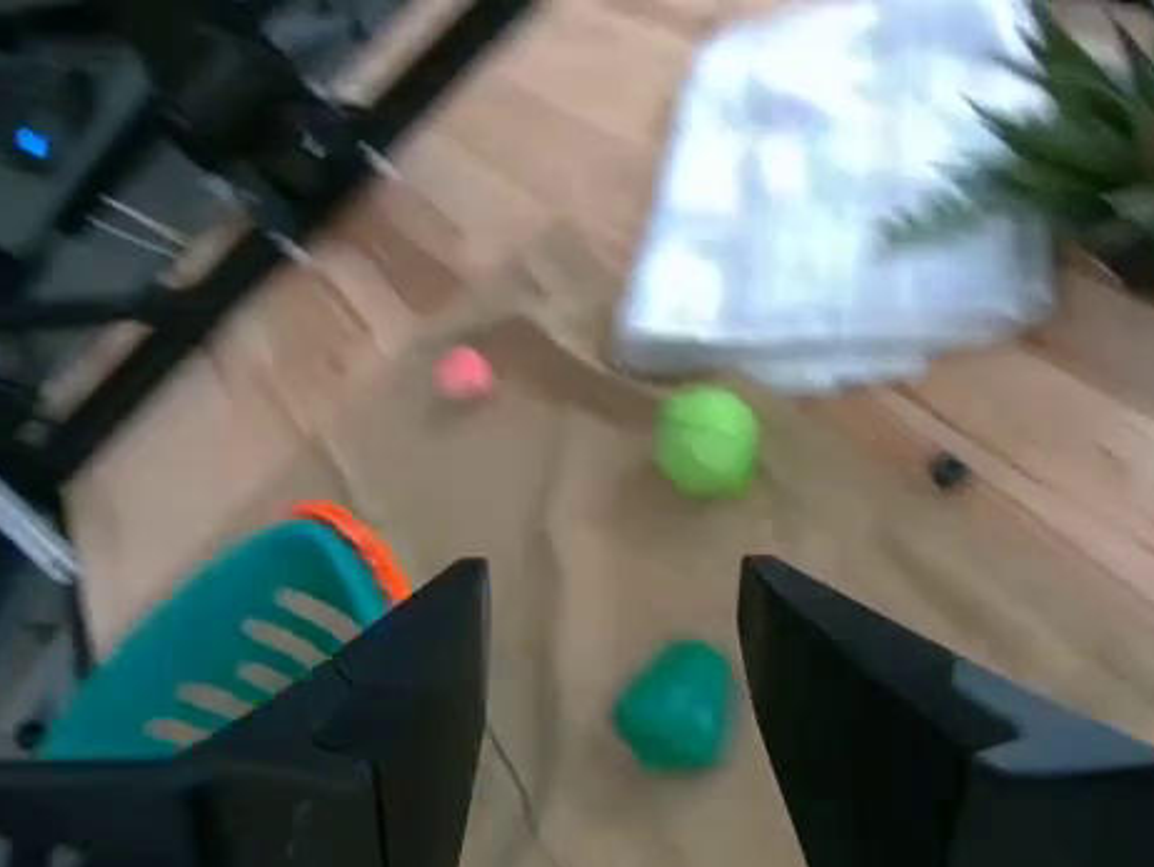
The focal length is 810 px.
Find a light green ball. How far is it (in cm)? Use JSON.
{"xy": [708, 433], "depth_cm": 37.7}
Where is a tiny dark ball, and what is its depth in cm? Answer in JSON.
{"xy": [950, 473], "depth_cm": 34.3}
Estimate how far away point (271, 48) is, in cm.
64.4
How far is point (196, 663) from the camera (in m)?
0.442
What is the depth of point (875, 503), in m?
0.361
